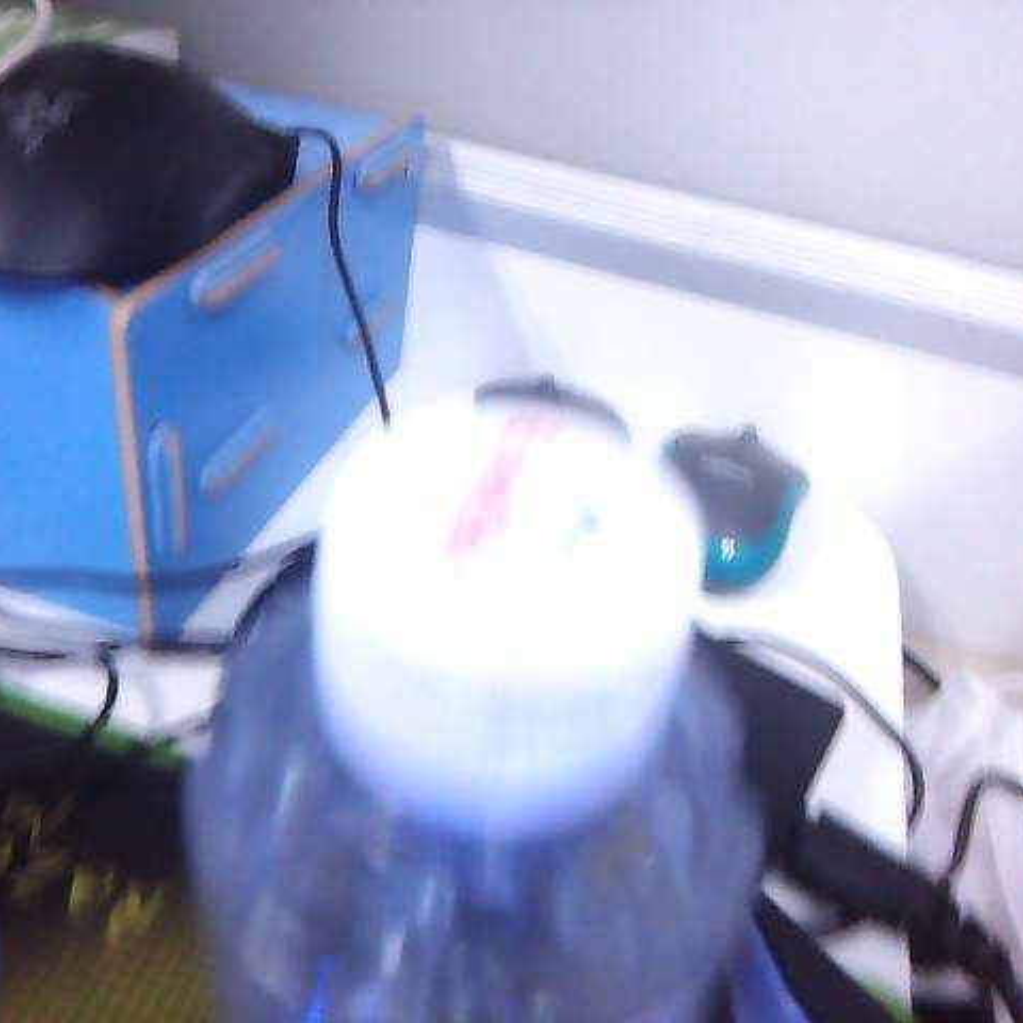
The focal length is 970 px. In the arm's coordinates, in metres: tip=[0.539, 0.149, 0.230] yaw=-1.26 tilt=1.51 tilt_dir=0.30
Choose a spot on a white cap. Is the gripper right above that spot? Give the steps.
White cap: at (506, 599)
Going straight down, the gripper lands at: (358, 885)
Gap right in the picture ~ 0.008 m
Gap up in the picture ~ -0.001 m
Picture right, in the arm's axes = (cos(yaw), sin(yaw)) = (cos(-1.26), sin(-1.26)) = (0.306, -0.952)
Picture up, in the arm's axes = (-sin(yaw), cos(yaw)) = (0.952, 0.306)
Move = gap right * picture right + gap up * picture up = 0.008 * (0.306, -0.952) + (-0.001) * (0.952, 0.306) = (0.001, -0.008) m
Goal = tip + move = (0.539, 0.149) + (0.001, -0.008) = (0.540, 0.141) m
Distance to move = sqrt(0.001**2 + (-0.008)**2) = 0.008 m
Lined up (within 0.02 m)? 0.008 < 0.02, so yes
